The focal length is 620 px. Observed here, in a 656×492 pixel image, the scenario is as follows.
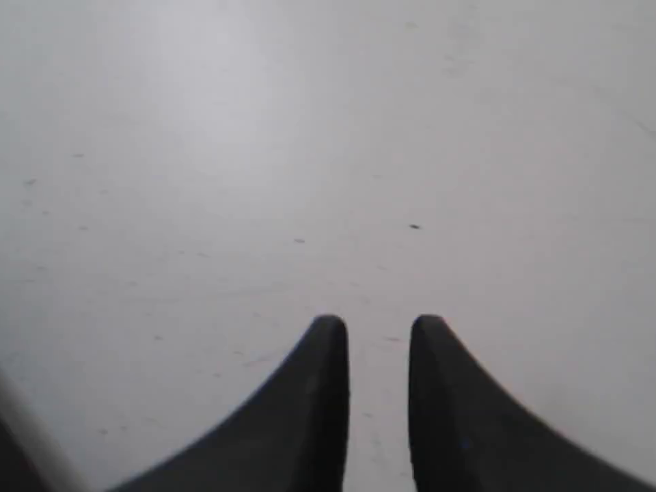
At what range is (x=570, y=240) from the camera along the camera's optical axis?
6.92 inches

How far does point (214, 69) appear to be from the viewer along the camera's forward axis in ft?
0.632

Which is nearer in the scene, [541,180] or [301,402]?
[301,402]

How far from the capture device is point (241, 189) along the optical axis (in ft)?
0.623

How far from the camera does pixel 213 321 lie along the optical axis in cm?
18.9

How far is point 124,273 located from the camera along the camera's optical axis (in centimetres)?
19.2

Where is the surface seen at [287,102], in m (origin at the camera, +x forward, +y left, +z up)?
(0.190, 0.012, 0.044)

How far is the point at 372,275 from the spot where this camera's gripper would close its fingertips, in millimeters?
64

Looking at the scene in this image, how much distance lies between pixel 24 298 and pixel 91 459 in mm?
51

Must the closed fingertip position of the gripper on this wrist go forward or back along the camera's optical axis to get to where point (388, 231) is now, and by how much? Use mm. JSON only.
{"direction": "forward", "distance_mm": 63}

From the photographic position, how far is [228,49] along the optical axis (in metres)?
0.193

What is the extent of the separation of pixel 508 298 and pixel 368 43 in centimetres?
8.8

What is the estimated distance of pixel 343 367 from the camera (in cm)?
10.2

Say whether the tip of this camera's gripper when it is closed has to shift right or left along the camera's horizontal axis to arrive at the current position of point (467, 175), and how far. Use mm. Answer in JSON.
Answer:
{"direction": "right", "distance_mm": 32}

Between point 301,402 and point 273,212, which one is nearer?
point 301,402

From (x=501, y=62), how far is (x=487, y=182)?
0.037 meters

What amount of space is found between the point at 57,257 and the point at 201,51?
0.249ft

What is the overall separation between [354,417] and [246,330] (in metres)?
0.040

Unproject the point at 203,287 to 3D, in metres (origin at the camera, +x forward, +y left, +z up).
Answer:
(0.190, 0.037, -0.012)

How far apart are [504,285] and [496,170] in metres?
0.034

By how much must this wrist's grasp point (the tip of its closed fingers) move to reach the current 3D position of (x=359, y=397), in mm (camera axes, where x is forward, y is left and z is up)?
(61, 0, -21)

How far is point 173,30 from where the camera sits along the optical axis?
0.638 feet

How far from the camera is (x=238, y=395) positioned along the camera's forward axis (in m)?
0.186

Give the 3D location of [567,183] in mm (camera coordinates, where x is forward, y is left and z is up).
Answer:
(176, -70, 18)
